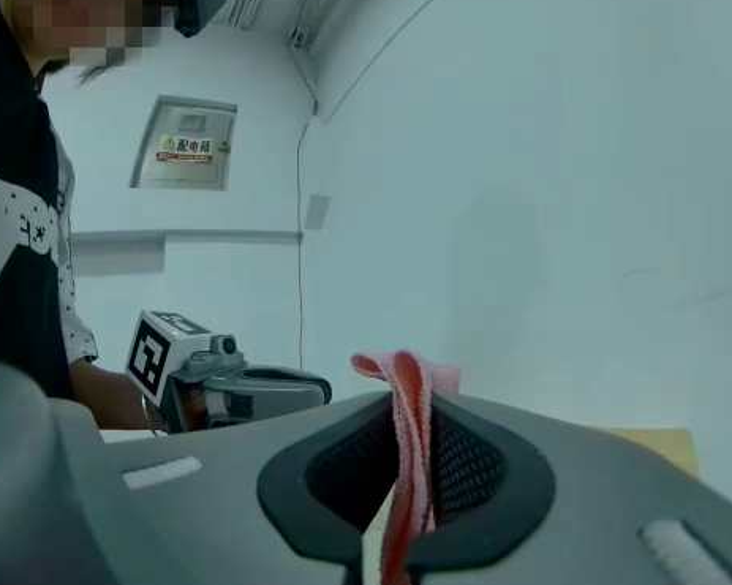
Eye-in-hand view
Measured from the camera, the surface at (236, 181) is 106.5 cm away.
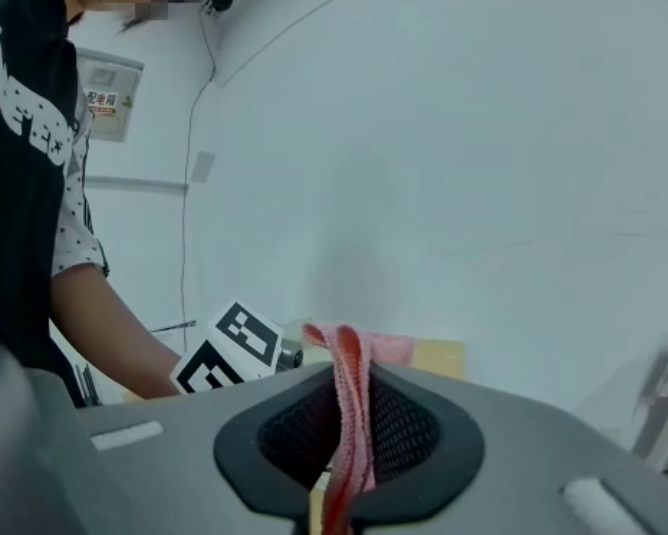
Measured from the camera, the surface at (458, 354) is 45.3 cm away.
